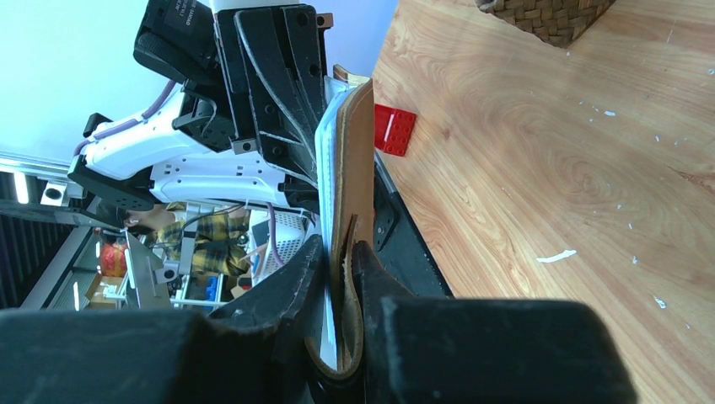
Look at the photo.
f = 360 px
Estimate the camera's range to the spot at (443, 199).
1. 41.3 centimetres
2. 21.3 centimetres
1
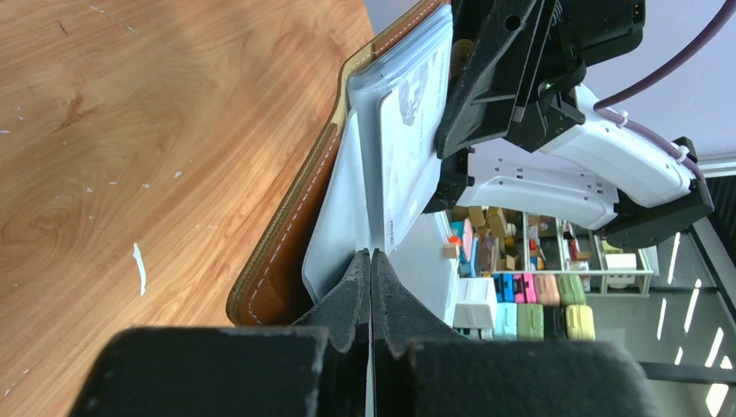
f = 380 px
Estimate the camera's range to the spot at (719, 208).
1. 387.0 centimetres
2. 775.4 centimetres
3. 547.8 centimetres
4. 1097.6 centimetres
1
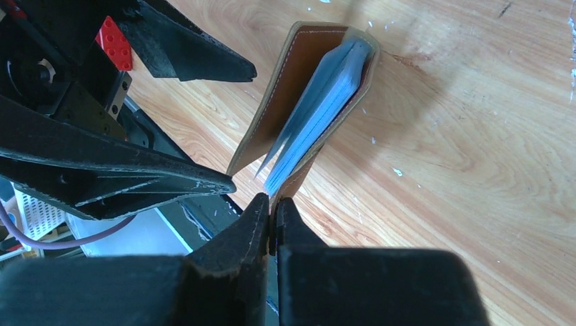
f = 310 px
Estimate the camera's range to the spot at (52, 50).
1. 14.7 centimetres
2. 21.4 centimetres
1
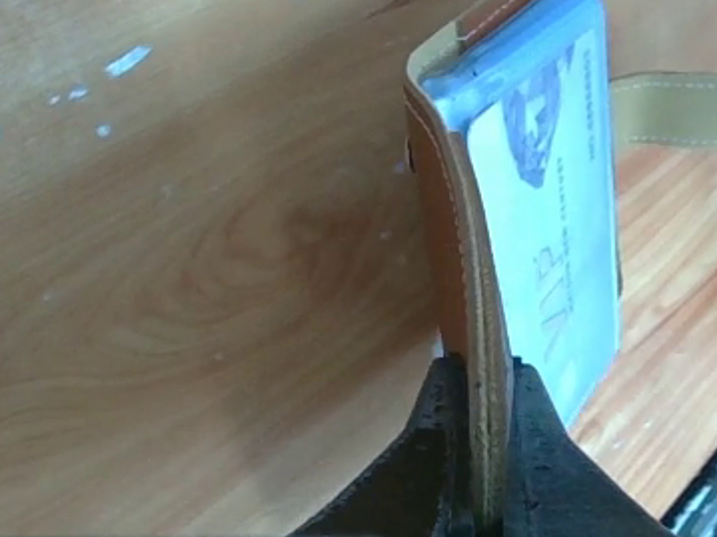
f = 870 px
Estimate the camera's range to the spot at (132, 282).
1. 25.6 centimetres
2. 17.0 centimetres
2
